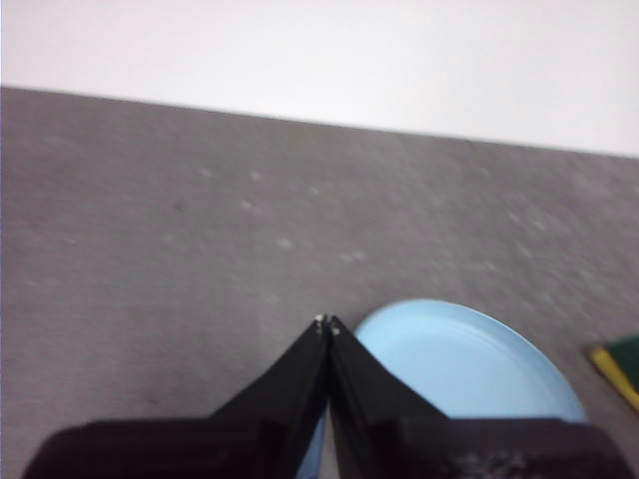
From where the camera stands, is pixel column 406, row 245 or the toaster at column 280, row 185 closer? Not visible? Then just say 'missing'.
missing
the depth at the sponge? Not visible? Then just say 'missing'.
44.5 cm
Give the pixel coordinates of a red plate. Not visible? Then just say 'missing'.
missing
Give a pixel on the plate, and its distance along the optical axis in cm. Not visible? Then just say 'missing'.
column 469, row 364, 42.2 cm
